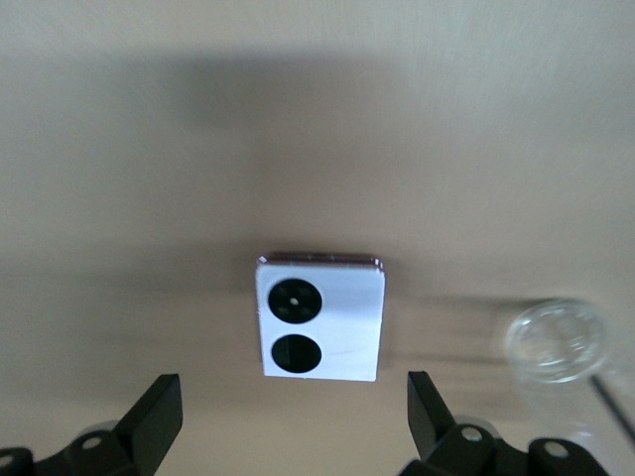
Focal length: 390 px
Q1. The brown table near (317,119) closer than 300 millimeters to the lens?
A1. yes

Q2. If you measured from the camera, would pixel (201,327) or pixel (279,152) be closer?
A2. pixel (279,152)

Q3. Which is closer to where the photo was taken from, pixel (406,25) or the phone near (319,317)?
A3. pixel (406,25)

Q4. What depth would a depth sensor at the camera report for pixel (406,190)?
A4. 209 millimeters

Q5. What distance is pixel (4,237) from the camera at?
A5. 244 millimeters

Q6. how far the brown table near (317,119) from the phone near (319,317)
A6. 114 millimeters

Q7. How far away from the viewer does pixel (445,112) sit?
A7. 190 millimeters

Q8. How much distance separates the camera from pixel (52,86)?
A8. 199 millimeters

